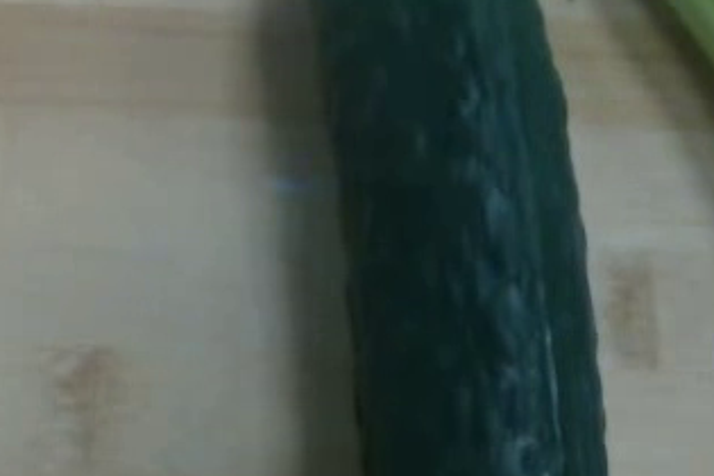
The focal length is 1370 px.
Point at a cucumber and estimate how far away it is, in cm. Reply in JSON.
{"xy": [479, 386], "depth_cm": 20.4}
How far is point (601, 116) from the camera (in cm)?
25.8
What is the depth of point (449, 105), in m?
0.219
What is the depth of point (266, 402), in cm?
24.5
